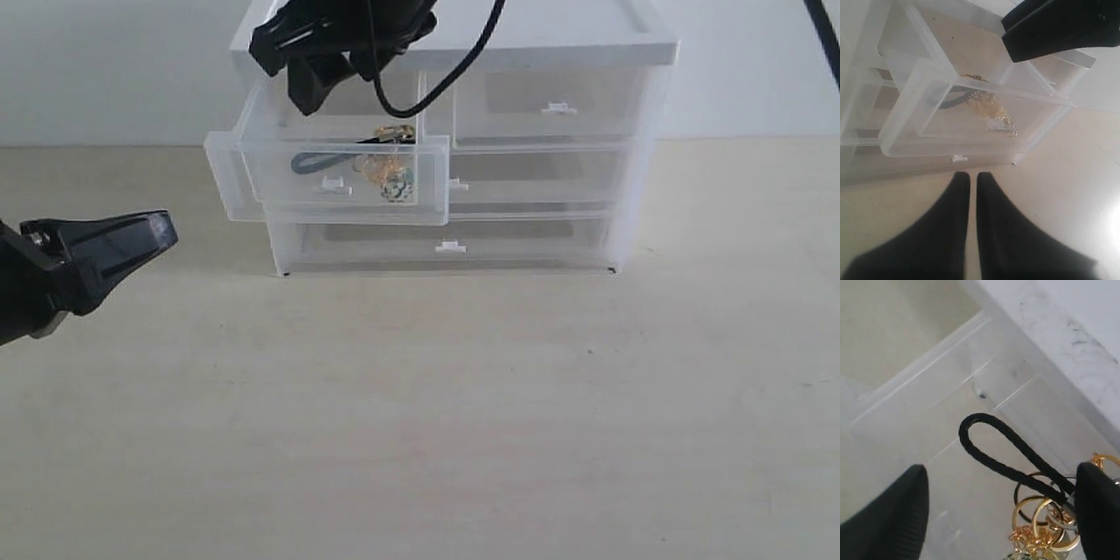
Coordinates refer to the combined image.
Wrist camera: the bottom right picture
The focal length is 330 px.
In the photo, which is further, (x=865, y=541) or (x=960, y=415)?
(x=960, y=415)

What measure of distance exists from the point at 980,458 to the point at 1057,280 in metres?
0.24

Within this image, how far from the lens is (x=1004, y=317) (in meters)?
0.13

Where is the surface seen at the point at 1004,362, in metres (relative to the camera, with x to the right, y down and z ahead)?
(0.027, -0.064, 0.371)

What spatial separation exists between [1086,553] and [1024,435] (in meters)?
0.26

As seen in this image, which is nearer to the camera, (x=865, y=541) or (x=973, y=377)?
(x=865, y=541)

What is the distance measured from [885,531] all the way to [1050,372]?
0.09m

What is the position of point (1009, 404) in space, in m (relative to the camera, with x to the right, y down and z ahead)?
(0.033, -0.017, 0.363)

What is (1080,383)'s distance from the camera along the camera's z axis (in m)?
0.12

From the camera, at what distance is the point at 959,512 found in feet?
1.14

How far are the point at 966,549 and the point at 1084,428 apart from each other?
0.17 meters

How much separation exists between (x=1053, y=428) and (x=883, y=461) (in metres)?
0.18

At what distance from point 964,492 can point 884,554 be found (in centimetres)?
27.8

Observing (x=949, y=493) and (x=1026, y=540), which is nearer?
(x=1026, y=540)

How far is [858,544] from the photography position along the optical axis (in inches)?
2.86

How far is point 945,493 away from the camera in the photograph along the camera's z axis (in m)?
0.35

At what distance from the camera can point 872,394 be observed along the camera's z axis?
1.223ft

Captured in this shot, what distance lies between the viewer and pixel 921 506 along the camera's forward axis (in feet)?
0.35

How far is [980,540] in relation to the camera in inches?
13.43

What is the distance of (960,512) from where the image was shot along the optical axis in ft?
1.14

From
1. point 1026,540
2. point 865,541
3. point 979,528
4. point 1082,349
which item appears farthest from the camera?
point 979,528

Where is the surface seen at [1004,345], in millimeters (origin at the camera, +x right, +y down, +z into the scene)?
(27, -84, 375)

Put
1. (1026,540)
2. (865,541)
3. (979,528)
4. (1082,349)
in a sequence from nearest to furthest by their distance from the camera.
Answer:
(865,541) < (1082,349) < (1026,540) < (979,528)
